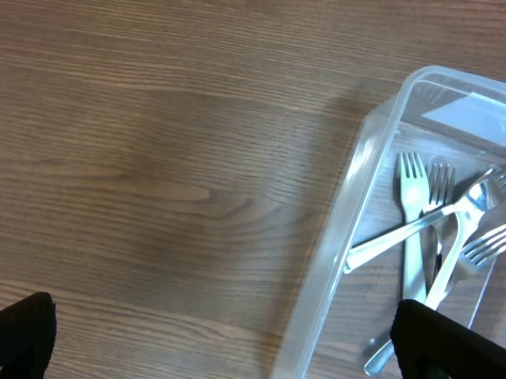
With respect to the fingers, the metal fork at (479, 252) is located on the right.
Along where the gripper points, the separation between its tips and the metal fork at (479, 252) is 0.19 meters.
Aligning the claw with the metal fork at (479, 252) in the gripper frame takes 0.24 meters right and 0.12 meters down.
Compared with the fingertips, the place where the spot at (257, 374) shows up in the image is lower.
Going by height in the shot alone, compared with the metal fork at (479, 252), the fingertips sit lower.
